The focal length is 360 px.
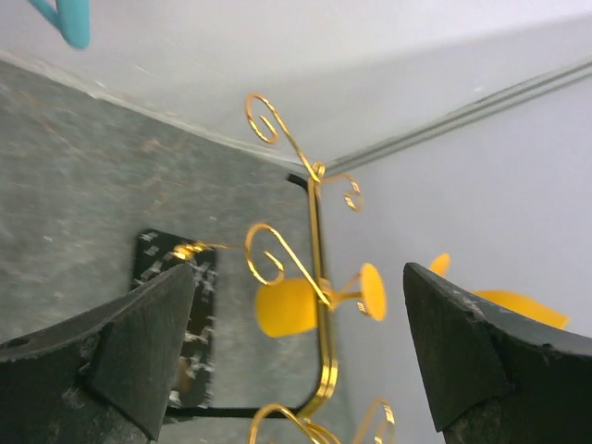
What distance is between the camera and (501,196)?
0.764m

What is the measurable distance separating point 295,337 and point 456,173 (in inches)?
20.21

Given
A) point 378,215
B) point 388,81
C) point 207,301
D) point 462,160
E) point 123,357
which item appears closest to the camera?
point 123,357

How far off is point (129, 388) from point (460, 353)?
0.086 m

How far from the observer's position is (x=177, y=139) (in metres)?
0.638

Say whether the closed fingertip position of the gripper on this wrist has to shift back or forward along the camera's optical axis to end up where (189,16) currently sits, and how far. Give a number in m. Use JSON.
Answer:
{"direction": "forward", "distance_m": 0.281}

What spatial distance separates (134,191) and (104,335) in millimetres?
513

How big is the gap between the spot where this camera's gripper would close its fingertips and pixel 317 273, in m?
0.240

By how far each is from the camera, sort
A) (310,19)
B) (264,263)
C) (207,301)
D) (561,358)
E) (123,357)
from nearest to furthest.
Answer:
(561,358)
(123,357)
(310,19)
(207,301)
(264,263)

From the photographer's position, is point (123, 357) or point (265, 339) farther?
point (265, 339)

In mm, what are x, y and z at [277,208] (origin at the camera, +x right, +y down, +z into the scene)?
(-56, -29, 820)

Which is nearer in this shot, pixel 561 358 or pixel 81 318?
pixel 561 358

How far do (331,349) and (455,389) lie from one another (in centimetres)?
27.8

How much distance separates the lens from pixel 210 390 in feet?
1.787

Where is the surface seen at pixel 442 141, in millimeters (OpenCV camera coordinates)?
(333, -188, 848)

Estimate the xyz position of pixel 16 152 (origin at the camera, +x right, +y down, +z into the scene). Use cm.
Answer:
(-34.5, -8.4, 43.1)

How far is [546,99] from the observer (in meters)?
0.734

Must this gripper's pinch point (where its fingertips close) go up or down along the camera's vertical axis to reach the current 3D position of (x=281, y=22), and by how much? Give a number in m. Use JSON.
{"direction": "up", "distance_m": 0.276}

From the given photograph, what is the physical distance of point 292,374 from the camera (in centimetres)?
72.0

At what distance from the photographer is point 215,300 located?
2.019 ft

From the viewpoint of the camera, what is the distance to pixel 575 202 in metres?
0.689

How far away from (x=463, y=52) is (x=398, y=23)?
166 mm

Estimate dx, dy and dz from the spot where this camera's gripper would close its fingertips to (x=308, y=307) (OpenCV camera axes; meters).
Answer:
(0.012, 0.098, 0.341)

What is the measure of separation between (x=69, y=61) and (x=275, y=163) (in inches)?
18.31

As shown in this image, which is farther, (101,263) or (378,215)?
(378,215)

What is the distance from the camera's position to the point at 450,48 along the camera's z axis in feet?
1.884

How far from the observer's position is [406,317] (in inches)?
33.64
